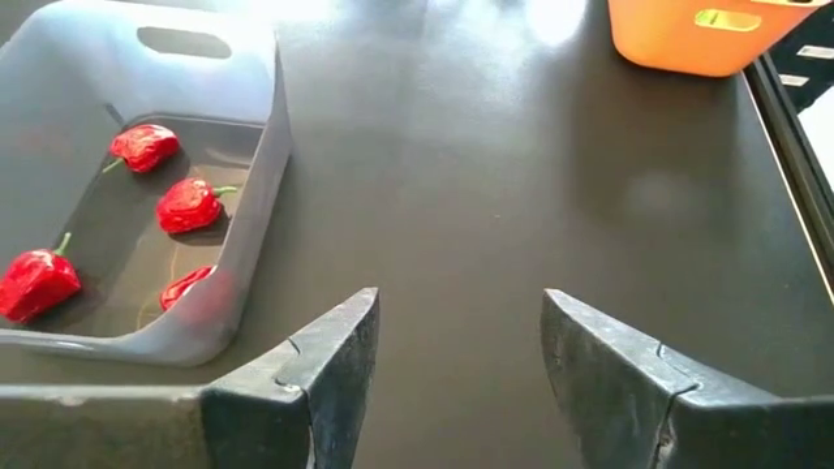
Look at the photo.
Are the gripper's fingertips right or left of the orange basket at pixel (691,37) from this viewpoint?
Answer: left
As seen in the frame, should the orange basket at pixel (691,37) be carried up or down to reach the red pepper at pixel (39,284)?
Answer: down
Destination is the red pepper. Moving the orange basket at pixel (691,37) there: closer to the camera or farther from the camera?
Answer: closer
